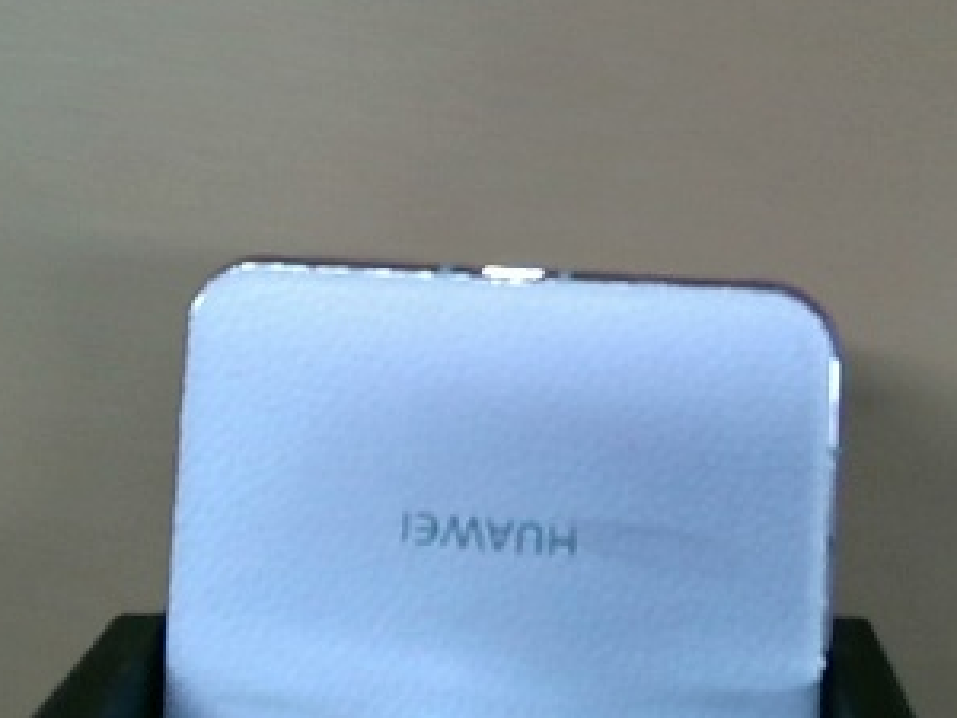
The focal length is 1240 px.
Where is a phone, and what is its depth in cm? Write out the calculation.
Position in the image: (502, 595)
Edge pixels: (170, 612), (823, 646)
Span in the image = √((823 − 170)² + (646 − 612)²) = 654 px
Real span ≈ 7.2 cm
Distance from the camera = focal length × real span ÷ span in the image = 1240 × 7.2 ÷ 654 = 13.7 cm
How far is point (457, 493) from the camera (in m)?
0.135
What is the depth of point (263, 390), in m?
0.138
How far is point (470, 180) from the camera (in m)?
0.201
